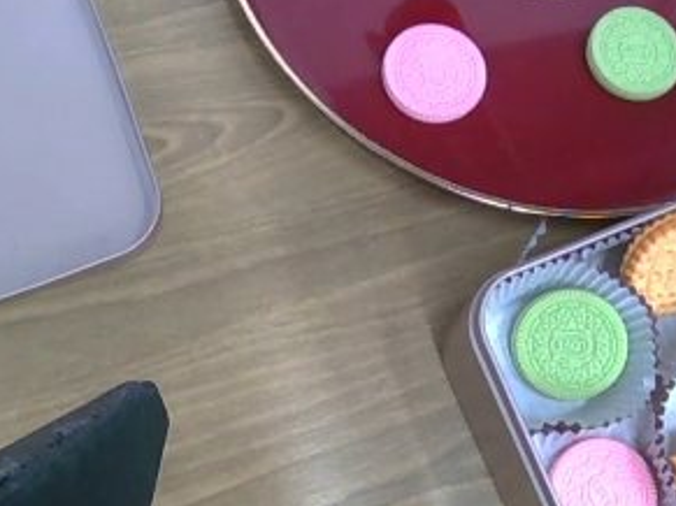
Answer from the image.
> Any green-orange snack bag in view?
No
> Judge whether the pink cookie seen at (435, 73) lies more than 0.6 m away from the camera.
No
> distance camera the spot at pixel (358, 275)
The z-distance from the camera to the spot at pixel (358, 275) is 0.367 m.
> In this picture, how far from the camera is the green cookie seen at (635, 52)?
In this image, the depth of the green cookie seen at (635, 52) is roughly 0.395 m.
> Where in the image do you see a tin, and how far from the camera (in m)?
(482, 405), 0.324 m
